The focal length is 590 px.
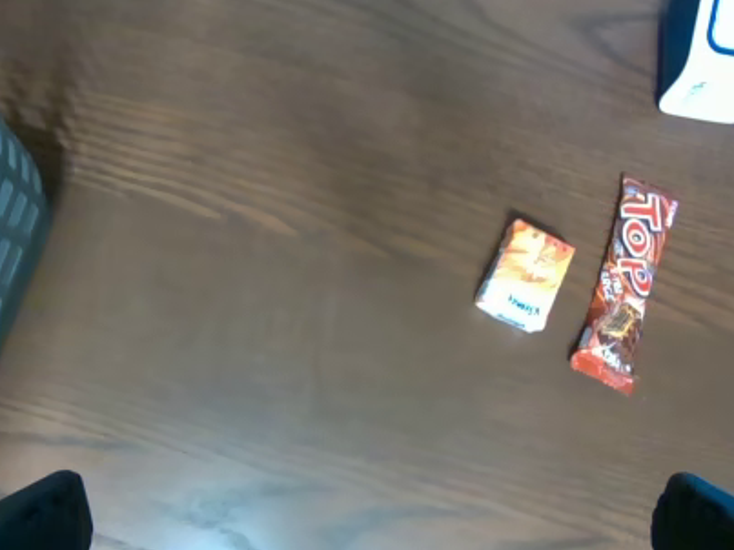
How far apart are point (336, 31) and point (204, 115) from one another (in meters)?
0.133

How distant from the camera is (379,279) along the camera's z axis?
1.544 ft

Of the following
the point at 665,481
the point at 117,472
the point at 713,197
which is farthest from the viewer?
the point at 713,197

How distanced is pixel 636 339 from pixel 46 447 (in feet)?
1.523

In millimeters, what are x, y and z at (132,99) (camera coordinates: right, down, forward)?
(-188, -140, 477)

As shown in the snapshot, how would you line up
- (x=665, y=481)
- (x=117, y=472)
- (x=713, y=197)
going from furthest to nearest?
(x=713, y=197)
(x=665, y=481)
(x=117, y=472)

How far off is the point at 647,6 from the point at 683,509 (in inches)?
22.71

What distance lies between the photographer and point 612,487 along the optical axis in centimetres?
45.8

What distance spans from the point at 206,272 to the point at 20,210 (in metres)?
0.131

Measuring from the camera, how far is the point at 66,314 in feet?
1.450

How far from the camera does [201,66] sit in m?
0.489

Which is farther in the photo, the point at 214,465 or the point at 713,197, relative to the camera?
the point at 713,197

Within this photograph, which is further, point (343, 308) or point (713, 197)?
point (713, 197)

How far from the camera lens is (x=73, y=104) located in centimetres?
47.2

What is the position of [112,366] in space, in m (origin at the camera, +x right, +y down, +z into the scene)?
(-0.190, 0.069, 0.438)

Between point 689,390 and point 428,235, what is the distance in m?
0.250

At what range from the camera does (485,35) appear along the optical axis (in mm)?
521

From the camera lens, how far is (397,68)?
0.506 m

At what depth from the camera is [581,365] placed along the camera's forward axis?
46.7 cm

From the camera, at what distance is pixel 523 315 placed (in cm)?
45.1

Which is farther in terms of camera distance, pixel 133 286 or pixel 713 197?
pixel 713 197

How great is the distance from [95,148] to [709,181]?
1.693 feet

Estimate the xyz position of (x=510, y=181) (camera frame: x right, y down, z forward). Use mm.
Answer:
(121, -78, 497)
